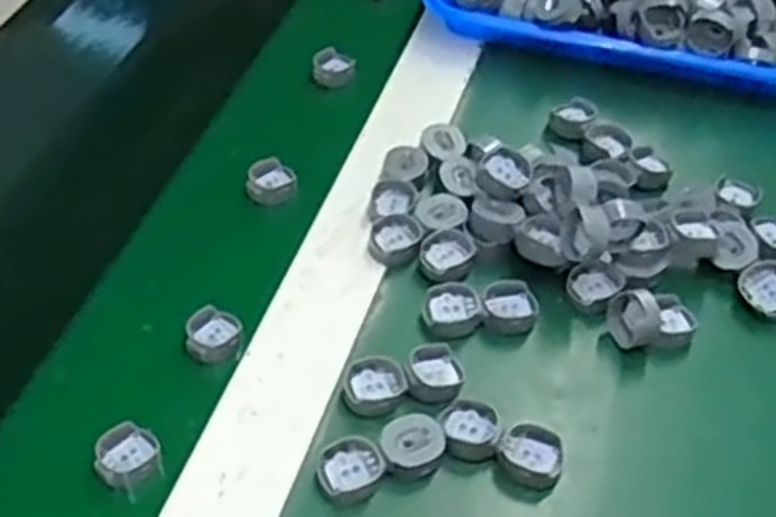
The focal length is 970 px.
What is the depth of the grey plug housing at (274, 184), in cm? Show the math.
Edge pixels: (245, 182), (297, 182)
True size: about 3.1 cm
Size in pixels = 297 - 245 = 52 px
Depth = focal length * true size / size in pixels = 970 * 3.1 / 52 = 57.8 cm
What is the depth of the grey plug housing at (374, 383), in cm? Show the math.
Edge pixels: (342, 387), (407, 387)
True size: about 3.1 cm
Size in pixels = 407 - 342 = 65 px
Depth = focal length * true size / size in pixels = 970 * 3.1 / 65 = 46.3 cm
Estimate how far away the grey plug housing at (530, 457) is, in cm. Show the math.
Edge pixels: (530, 422), (530, 489)
True size: about 3.0 cm
Size in pixels = 489 - 422 = 67 px
Depth = focal length * true size / size in pixels = 970 * 3.0 / 67 = 43.4 cm
